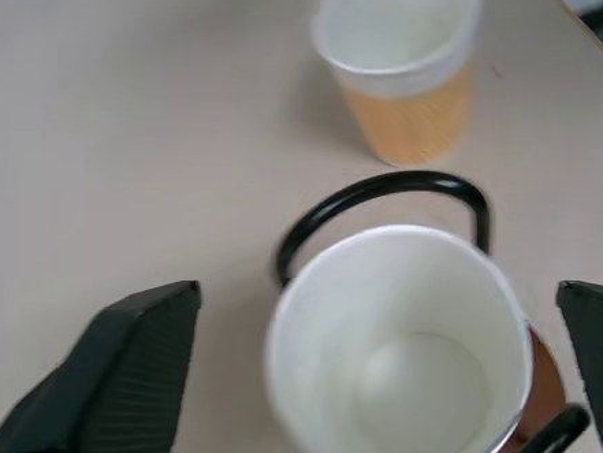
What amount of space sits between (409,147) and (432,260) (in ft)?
0.39

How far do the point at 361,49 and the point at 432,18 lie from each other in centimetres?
3.5

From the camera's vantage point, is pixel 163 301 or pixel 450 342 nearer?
pixel 163 301

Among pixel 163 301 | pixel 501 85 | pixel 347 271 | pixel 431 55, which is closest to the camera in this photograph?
pixel 163 301

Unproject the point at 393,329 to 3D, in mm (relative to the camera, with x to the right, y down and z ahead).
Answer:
(39, 44, 226)

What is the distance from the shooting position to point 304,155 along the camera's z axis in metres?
0.32

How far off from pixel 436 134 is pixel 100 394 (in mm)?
244

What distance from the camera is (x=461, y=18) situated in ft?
0.79

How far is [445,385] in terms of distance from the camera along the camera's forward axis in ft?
0.72

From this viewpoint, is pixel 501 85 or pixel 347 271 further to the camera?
pixel 501 85

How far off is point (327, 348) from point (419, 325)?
44 mm

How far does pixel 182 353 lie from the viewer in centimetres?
9.3

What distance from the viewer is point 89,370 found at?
0.07 metres

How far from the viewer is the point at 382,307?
0.692 ft

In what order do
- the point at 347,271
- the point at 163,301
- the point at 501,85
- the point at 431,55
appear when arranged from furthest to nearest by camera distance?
the point at 501,85 > the point at 431,55 > the point at 347,271 > the point at 163,301

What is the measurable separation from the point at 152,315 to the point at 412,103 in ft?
0.67

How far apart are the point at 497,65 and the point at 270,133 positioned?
13.7 cm

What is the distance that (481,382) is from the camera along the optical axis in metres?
0.21

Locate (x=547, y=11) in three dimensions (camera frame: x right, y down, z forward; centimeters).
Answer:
(14.4, -12.6, 31.5)

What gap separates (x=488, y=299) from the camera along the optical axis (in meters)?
0.17

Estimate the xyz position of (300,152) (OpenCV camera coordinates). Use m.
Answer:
(-0.001, -0.043, 0.318)

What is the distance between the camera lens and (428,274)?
0.616 ft
